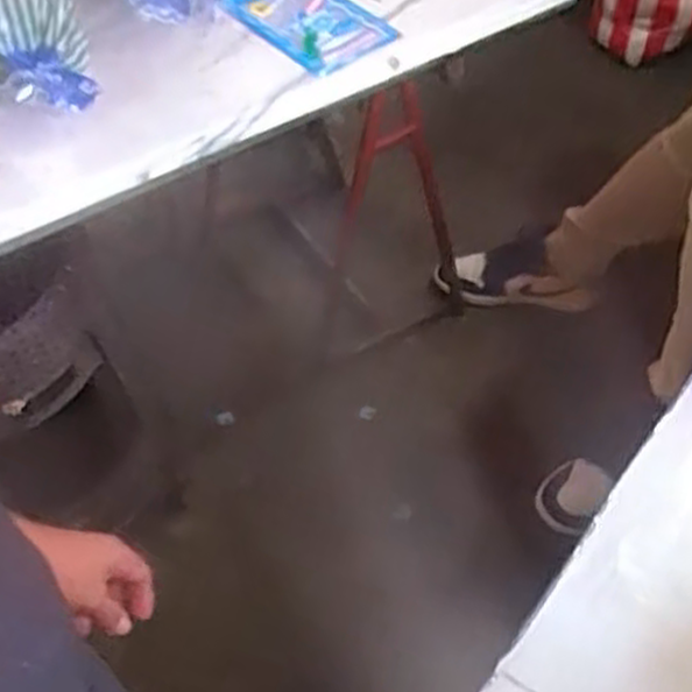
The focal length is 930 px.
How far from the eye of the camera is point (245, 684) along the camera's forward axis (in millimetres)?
1508

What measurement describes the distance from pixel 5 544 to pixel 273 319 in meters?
1.461

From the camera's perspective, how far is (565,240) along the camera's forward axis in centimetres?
162.0

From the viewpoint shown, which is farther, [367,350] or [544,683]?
[367,350]

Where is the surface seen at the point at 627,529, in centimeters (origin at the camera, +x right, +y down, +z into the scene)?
(20.9, 13.6, 67.6)

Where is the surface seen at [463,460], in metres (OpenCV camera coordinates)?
(0.201, 0.197, 1.585)

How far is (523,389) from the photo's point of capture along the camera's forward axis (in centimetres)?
160.5

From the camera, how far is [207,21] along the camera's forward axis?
3.451 ft

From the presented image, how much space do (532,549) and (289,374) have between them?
1.743ft

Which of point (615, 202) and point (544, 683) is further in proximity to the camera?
point (615, 202)

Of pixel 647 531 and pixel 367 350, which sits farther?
pixel 367 350

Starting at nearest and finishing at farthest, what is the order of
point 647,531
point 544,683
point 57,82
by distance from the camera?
point 544,683 → point 647,531 → point 57,82

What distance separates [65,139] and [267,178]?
974 mm

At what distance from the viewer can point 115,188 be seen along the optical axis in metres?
0.913

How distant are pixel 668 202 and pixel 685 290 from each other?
1.513 ft

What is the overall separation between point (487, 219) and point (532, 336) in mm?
244

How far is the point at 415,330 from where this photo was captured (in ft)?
5.518

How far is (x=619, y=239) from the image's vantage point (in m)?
1.567

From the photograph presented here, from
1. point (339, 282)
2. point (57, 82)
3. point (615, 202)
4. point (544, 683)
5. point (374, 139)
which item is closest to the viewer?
point (544, 683)

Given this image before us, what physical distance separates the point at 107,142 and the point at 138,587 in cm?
45.3

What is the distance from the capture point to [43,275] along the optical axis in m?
1.043

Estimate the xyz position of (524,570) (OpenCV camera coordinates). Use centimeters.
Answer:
(29.4, 36.9, 150.1)

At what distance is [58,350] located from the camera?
1.055 metres
